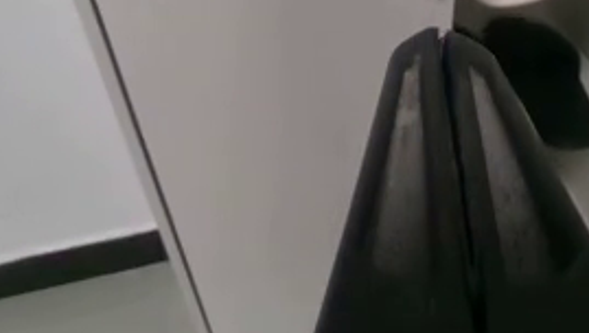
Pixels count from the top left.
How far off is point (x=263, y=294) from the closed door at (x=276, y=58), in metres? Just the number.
0.276
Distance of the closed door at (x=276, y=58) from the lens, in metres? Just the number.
0.471
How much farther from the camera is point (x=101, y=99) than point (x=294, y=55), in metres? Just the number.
0.342
